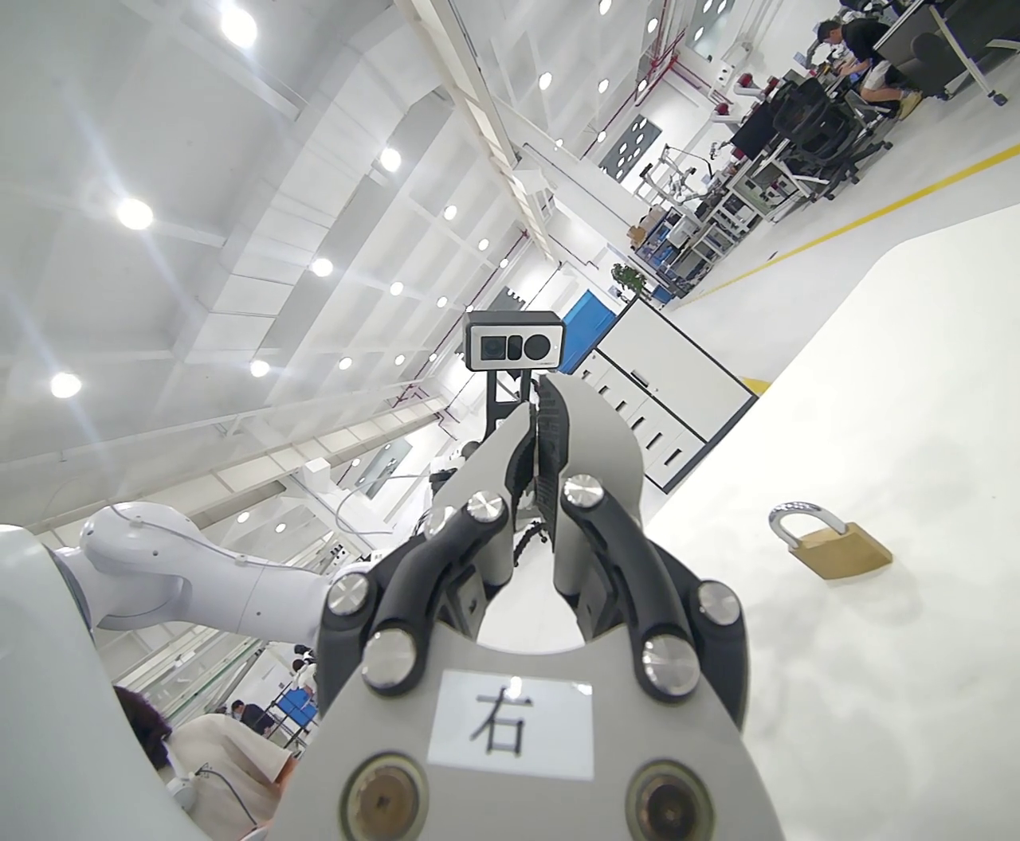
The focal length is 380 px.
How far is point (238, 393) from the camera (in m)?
3.934
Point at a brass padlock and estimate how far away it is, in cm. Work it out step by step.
Location: (841, 550)
Opposite edges: (781, 504), (865, 572)
Span in the image = √((865 − 781)² + (572 − 504)²) = 108 px
Actual span ≈ 6.4 cm
Distance = focal length × actual span / span in the image = 380 × 6.4 / 108 = 22.5 cm
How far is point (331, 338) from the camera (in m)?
4.633
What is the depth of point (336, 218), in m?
3.783
